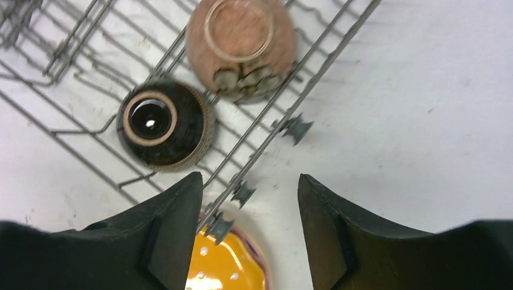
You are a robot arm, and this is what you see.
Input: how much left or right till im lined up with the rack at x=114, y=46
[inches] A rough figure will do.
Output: The left/right gap between the gripper fingers and the rack at x=114, y=46 measures 7 inches to the left.
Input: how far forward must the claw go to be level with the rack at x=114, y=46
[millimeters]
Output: Only counting the approach direction, the rack at x=114, y=46 is forward of the fingertip plane by 234 millimeters.
